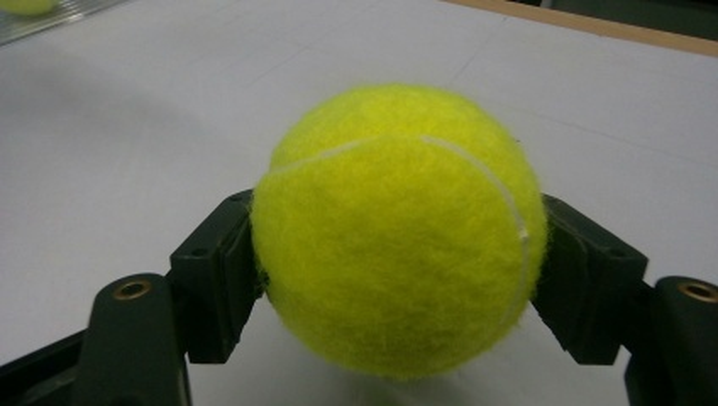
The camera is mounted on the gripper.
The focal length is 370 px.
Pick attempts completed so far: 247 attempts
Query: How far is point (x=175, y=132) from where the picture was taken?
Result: 0.220 metres
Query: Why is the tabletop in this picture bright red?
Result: The tabletop isn't red; it is white or pale grey.
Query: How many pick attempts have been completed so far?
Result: 247 pick attempts have been completed so far.
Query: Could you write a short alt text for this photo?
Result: A fuzzy tennis ball is held between the two jaws of a gripper.
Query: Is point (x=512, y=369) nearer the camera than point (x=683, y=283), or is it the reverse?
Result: point (x=683, y=283)
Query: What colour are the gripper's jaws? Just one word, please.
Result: Black
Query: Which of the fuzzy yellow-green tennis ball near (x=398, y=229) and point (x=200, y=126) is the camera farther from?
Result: point (x=200, y=126)
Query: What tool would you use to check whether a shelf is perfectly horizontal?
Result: A spirit level
